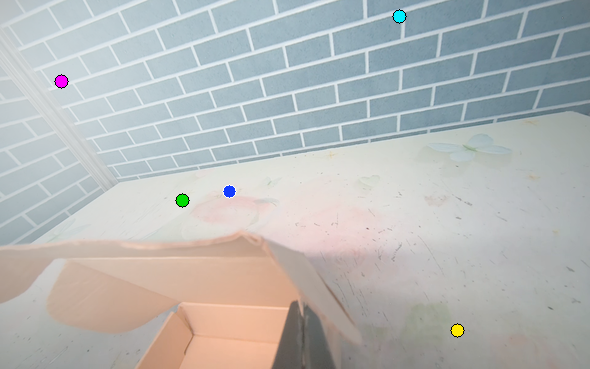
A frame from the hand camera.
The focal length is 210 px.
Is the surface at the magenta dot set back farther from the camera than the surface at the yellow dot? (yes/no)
yes
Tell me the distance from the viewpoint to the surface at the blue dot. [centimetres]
44.1 cm
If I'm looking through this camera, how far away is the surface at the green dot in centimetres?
45.4 cm
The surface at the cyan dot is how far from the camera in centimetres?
36.4 cm
